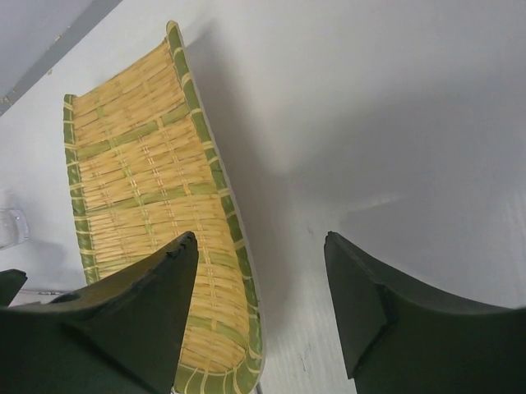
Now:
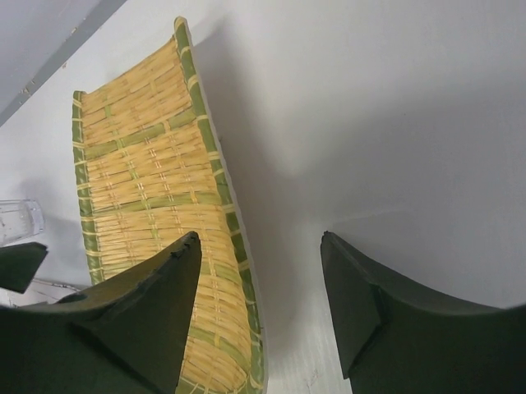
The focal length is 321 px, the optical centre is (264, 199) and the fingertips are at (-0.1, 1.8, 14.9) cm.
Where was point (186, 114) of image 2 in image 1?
[180, 110]
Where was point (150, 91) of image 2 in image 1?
[143, 91]
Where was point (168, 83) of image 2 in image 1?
[161, 82]
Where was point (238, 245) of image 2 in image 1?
[234, 224]
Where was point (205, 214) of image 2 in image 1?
[199, 205]
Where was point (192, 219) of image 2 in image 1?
[186, 211]
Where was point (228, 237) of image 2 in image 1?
[223, 222]
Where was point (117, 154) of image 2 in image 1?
[110, 153]
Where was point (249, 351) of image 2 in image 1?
[247, 328]
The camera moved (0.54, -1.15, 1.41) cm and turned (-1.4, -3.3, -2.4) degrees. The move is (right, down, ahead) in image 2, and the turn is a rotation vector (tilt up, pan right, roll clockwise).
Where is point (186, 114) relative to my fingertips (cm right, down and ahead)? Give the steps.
Same point in image 1: (180, 110)
Lens distortion: small
Without the rotation = (180, 110) rotated by (1.4, 3.3, 2.4) degrees = (203, 100)
Parallax in x = 203 - 186 = 17 px
Pixels from centre = 203 - 264 = -61 px
Depth = (focal length * move right - pixels from centre * move ahead) / parallax = (321 * 0.54 - (-61) * 1.41) / 17 = (173.34 - (-86.01)) / 17 = 259.35 / 17 = 15.3 cm
Right of the camera = (x - centre x) * depth / focal length = (186 - 264) * 15.3 / 321 = -3.7 cm
Down from the camera = (y - centre y) * depth / focal length = (114 - 199) * 15.3 / 321 = -4.1 cm
From the fingertips = (right, down, depth) - fingertips = (-3.7, -4.1, 15.3) - (-0.1, 1.8, 14.9) = (-3.6, -5.9, 0.4) cm
Would closing now pinch that exact spot? no
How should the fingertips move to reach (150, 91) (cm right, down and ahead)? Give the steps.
Same point in image 1: (143, 91)
Lens distortion: small
Without the rotation = (143, 91) rotated by (1.4, 3.3, 2.4) degrees = (167, 80)
Parallax in x = 167 - 150 = 17 px
Pixels from centre = 167 - 264 = -97 px
Depth = (focal length * move right - pixels from centre * move ahead) / parallax = (321 * 0.54 - (-97) * 1.41) / 17 = (173.34 - (-136.77)) / 17 = 310.11 / 17 = 18.2 cm
Right of the camera = (x - centre x) * depth / focal length = (150 - 264) * 18.2 / 321 = -6.5 cm
Down from the camera = (y - centre y) * depth / focal length = (91 - 199) * 18.2 / 321 = -6.1 cm
From the fingertips = (right, down, depth) - fingertips = (-6.5, -6.1, 18.2) - (-0.1, 1.8, 14.9) = (-6.4, -7.9, 3.3) cm
Would closing now pinch that exact spot? no
